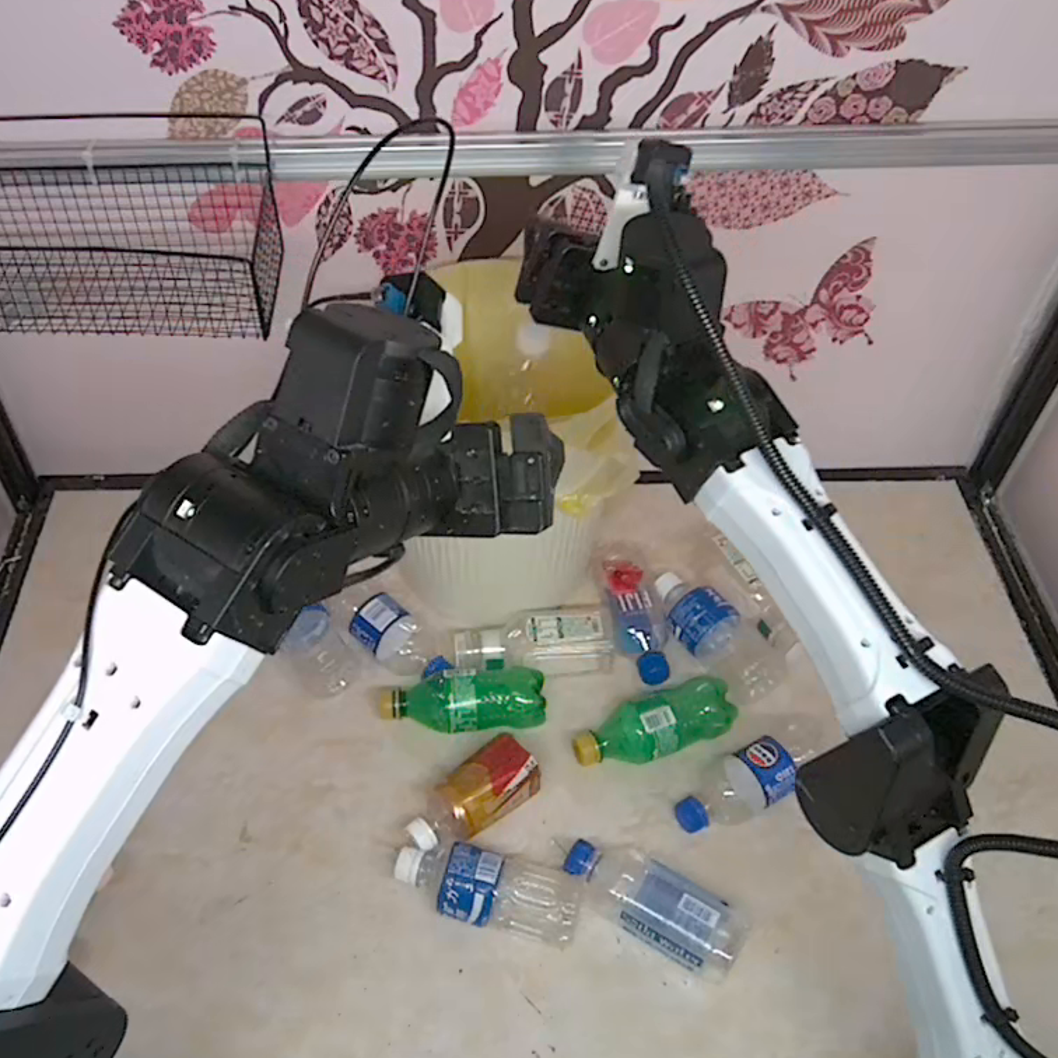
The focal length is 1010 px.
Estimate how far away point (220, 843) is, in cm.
94.0
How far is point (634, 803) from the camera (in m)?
0.960
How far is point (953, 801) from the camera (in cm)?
62.4
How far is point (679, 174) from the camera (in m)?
0.678
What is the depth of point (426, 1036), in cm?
83.2
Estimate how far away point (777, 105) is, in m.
0.944
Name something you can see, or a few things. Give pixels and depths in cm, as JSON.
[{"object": "black wire basket", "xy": [59, 230], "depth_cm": 96.2}]
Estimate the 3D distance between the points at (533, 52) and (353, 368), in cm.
60.0
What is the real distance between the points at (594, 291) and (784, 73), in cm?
37.2
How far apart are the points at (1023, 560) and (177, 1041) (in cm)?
106.4
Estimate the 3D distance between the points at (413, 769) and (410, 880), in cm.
13.5
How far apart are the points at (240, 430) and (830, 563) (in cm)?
35.0
